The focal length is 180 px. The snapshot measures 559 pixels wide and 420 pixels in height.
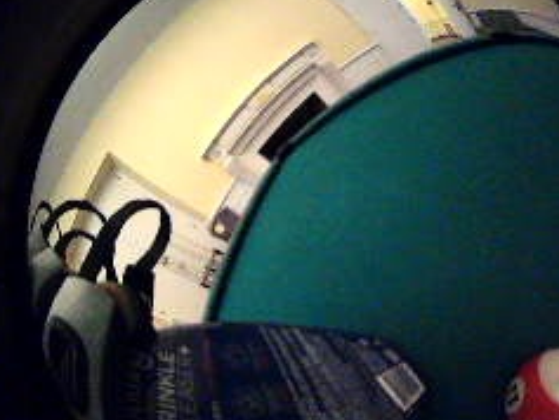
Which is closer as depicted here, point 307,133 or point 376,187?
point 376,187

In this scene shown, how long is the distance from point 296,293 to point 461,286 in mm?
242

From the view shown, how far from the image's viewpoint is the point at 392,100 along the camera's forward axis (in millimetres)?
421

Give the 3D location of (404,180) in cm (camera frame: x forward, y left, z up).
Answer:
(22.4, -18.1, 5.0)

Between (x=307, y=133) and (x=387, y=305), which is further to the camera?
(x=307, y=133)

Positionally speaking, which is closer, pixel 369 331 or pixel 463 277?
pixel 463 277

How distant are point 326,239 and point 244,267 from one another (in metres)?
0.355

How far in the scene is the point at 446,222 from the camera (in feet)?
0.446

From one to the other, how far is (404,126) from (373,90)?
44.4cm

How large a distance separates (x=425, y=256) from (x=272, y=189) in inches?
28.50

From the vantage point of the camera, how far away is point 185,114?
97.73 inches

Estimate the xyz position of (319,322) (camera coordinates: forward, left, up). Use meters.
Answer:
(0.203, -0.049, -0.147)

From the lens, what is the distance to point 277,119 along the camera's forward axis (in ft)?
8.564

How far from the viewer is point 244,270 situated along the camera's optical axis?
0.551 metres

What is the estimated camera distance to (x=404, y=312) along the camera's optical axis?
12.3 cm

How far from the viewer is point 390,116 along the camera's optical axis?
37.4 cm

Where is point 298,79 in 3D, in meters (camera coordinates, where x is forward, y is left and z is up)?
(2.369, -0.194, 1.982)

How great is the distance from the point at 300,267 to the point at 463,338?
0.268 metres

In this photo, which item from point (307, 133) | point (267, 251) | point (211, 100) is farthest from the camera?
point (211, 100)

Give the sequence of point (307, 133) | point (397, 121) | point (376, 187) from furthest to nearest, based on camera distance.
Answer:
point (307, 133), point (397, 121), point (376, 187)

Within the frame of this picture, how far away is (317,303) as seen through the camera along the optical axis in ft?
0.746

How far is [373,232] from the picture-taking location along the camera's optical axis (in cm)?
22.0

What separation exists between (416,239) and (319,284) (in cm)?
15.1
